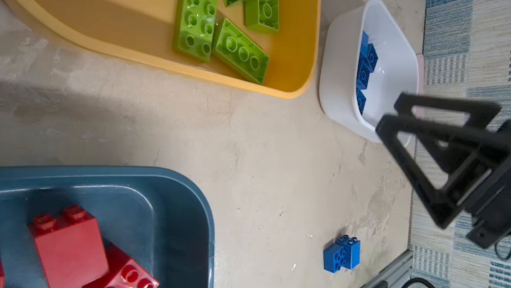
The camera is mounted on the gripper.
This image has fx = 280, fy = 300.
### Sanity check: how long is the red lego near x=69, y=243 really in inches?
About 1.7 in.

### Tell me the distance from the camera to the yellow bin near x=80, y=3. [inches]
About 7.3 in.

